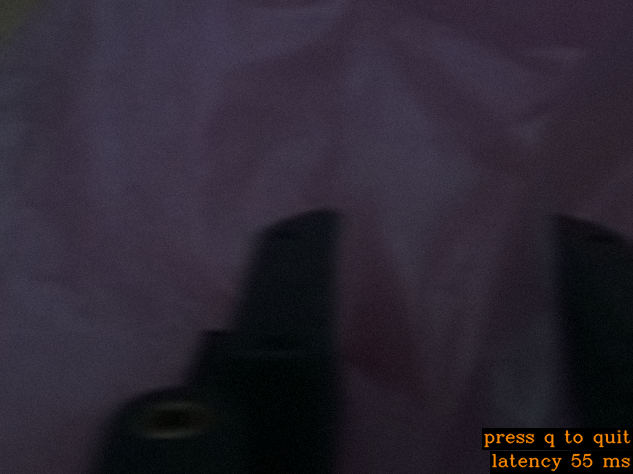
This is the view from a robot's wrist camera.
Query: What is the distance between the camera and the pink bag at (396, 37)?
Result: From the viewpoint of this photo, the pink bag at (396, 37) is 0.126 meters away.
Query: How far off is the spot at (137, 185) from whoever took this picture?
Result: By my estimate, the spot at (137, 185) is 0.112 meters from the camera.
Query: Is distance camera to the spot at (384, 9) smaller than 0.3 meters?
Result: yes
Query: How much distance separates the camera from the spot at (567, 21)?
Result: The estimated depth of the spot at (567, 21) from the camera is 0.127 meters.
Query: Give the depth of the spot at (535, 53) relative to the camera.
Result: Measured from the camera, the spot at (535, 53) is 0.123 meters away.
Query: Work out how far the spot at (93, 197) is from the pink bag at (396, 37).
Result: Between the spot at (93, 197) and the pink bag at (396, 37), the distance is 0.049 meters.
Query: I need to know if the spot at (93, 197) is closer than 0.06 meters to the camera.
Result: no
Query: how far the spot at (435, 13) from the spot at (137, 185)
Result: The distance separating the spot at (435, 13) and the spot at (137, 185) is roughly 0.051 meters.
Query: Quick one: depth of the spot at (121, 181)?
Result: The distance from the camera to the spot at (121, 181) comes out to 0.112 meters.
